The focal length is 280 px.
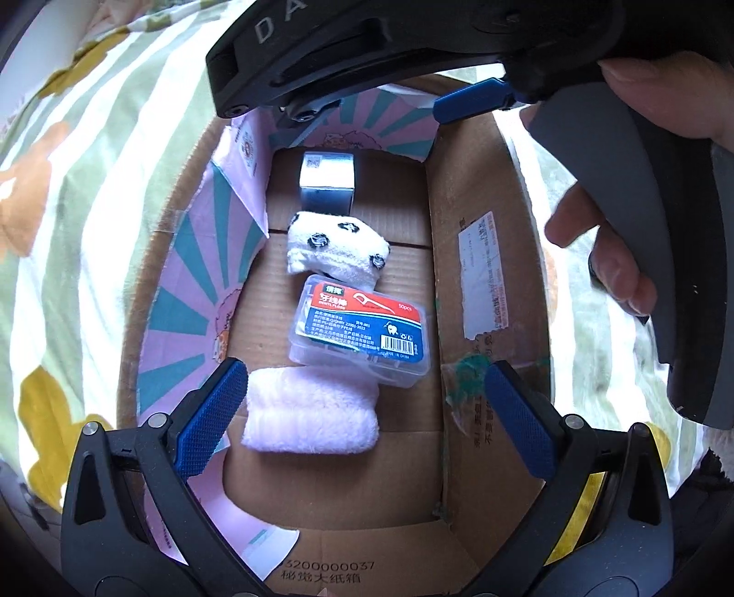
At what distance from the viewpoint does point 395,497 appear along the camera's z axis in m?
0.151

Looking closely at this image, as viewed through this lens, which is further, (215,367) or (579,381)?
(579,381)

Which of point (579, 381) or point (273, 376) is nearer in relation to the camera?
point (273, 376)

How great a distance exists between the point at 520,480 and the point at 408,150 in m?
0.243

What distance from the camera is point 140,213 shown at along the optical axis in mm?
184

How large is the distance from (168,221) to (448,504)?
225 mm

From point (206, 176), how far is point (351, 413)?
0.473ft

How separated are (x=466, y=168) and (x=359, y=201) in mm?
88

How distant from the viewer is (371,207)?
220mm

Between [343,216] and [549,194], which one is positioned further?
[549,194]

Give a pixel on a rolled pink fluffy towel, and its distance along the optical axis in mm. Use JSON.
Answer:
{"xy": [312, 418], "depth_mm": 137}

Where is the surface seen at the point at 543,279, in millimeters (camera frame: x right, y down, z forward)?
(78, -1, 108)

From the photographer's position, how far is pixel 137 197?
0.187 metres

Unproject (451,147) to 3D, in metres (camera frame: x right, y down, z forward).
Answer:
(0.064, -0.102, 0.191)

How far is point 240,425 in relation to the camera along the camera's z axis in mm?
156

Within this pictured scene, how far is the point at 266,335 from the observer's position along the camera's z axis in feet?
0.591

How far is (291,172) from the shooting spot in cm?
21.7

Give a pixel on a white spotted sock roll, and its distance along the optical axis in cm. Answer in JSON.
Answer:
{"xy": [335, 250], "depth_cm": 17.2}

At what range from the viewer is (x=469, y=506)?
116mm
